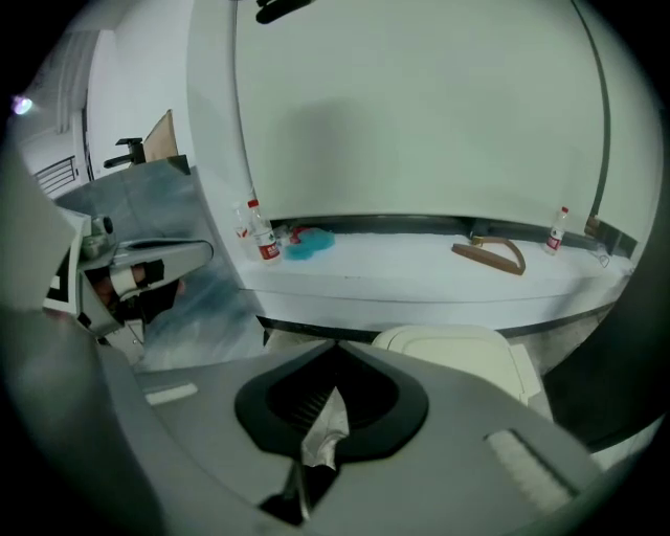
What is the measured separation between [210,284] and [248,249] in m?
0.18

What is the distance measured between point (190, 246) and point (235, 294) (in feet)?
1.51

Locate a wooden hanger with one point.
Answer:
[491, 254]

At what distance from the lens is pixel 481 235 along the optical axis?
1.707ft

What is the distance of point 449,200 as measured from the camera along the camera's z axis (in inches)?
17.83

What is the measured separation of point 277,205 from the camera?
0.57 m

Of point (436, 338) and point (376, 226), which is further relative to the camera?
point (376, 226)

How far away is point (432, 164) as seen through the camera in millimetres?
404

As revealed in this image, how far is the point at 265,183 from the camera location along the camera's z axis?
21.01 inches

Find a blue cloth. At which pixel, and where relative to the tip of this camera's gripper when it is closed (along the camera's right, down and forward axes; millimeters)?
[311, 244], offset (-88, -126, 465)

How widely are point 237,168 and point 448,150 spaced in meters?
0.73

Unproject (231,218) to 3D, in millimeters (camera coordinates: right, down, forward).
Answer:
(-370, -162, 484)

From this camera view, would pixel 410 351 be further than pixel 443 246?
No

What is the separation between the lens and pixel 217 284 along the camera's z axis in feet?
1.42

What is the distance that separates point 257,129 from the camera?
0.42 metres

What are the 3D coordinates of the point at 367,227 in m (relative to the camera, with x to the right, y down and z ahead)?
(0.135, -0.162, 0.682)

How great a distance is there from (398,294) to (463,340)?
238 mm

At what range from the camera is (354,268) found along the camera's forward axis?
47.1 cm

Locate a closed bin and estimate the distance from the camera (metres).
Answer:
(461, 351), 0.214 metres

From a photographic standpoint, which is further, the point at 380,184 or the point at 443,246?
the point at 443,246
